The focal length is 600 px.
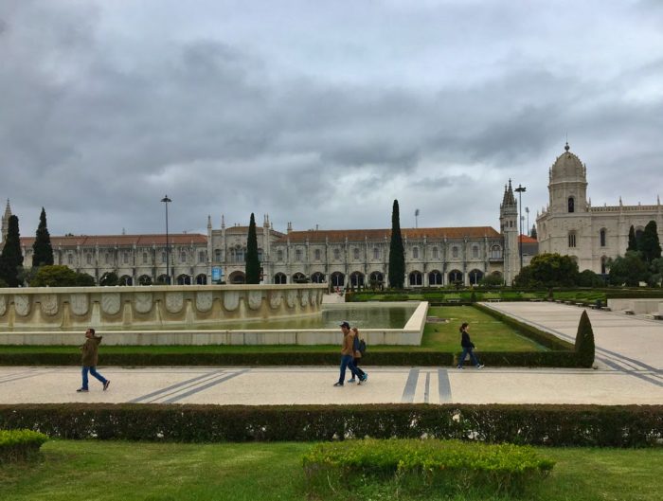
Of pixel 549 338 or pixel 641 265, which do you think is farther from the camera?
pixel 641 265

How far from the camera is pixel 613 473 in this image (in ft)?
16.7

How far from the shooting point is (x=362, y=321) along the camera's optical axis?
21781mm

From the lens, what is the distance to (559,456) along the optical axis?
5.87 m

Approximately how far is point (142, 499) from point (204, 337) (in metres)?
10.9

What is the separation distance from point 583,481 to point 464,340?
7741 millimetres

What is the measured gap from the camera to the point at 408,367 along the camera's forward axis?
12.7 m

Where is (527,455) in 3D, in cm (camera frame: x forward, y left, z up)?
(461, -150, -157)

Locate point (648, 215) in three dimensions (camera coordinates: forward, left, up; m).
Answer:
(76.19, -40.22, 4.45)

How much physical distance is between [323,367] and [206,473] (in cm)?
775

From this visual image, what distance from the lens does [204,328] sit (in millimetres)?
17766

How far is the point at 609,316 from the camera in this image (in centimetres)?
2567

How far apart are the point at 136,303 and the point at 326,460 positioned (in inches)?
559

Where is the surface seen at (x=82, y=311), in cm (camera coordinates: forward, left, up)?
(1755, 727, -177)

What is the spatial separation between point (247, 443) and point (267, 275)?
73.6 meters

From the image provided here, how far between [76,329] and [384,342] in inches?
365

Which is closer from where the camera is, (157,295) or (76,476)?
(76,476)

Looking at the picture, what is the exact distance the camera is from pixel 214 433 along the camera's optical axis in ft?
22.8

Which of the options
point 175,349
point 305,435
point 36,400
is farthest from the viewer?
point 175,349

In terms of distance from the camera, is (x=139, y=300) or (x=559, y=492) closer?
(x=559, y=492)

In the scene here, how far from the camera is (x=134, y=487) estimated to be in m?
4.70

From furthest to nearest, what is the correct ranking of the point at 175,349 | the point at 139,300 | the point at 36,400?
1. the point at 139,300
2. the point at 175,349
3. the point at 36,400

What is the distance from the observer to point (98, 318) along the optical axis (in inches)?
691
